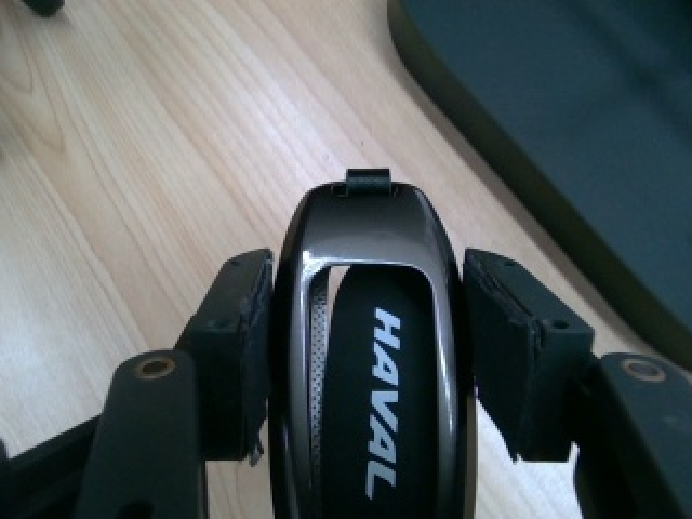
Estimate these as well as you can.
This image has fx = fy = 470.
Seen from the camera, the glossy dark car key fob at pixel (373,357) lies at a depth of 8.4 cm.
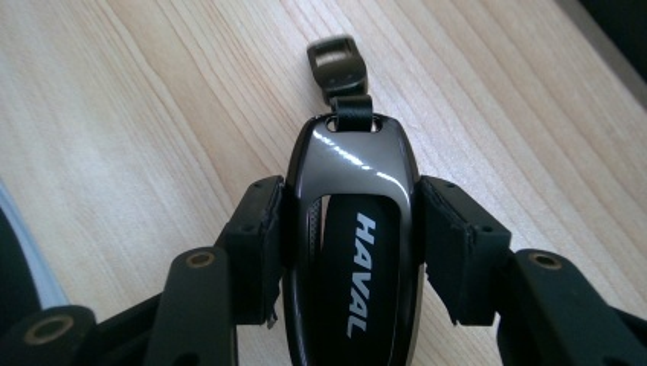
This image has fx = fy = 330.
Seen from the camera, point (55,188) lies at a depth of 15.5 cm.
